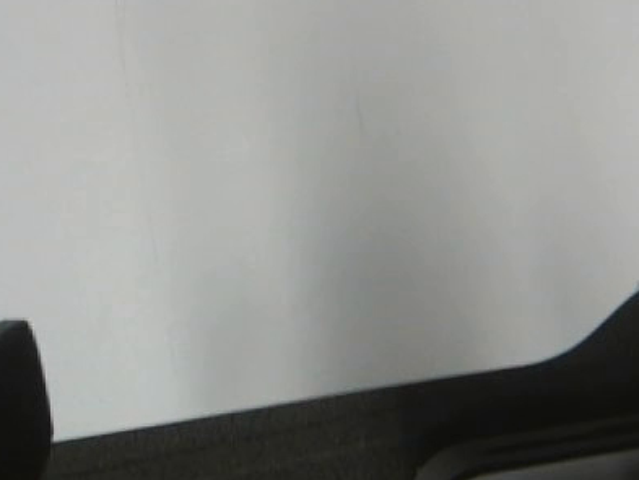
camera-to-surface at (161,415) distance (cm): 30.2
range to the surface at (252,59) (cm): 30.3
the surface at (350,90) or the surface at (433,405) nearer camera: surface at (350,90)
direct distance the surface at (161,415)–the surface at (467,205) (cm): 13.5
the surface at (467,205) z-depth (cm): 30.1
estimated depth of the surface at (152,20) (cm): 30.3
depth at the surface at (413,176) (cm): 30.1
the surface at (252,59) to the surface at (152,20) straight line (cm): 4.1
